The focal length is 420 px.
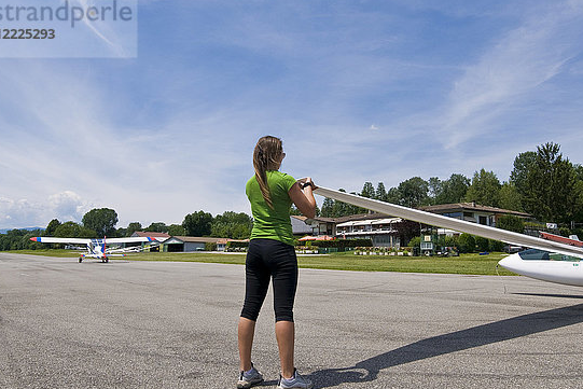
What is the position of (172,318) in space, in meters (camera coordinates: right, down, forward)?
(-2.04, 2.13, 7.24)

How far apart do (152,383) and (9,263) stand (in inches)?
1684

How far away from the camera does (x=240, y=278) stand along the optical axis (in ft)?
56.0

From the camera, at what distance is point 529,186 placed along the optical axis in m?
55.6

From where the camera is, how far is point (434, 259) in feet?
113

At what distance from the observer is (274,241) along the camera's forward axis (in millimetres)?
3656

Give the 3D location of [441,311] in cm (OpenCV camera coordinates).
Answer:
(269, 211, 747)

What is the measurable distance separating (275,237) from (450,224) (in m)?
3.04

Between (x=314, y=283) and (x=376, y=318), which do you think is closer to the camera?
(x=376, y=318)

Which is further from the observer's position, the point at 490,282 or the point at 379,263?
the point at 379,263

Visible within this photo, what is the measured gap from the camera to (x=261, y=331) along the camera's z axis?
236 inches

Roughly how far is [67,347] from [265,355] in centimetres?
246

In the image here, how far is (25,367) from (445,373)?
411 cm

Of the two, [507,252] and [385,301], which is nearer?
[385,301]

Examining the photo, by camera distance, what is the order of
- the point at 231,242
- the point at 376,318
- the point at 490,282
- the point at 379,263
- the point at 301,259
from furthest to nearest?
the point at 231,242 > the point at 301,259 > the point at 379,263 > the point at 490,282 > the point at 376,318

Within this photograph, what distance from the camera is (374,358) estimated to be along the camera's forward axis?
4.45 meters

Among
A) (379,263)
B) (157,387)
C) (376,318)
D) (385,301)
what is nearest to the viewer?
(157,387)

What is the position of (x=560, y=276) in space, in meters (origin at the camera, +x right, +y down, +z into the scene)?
(6.16, 1.88, 9.48)

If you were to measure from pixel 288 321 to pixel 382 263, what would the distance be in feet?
86.9

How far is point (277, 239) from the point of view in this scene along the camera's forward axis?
366 cm

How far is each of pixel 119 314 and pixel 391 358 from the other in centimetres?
545

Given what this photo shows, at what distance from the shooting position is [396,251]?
45.8 m

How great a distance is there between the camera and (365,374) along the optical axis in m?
3.87
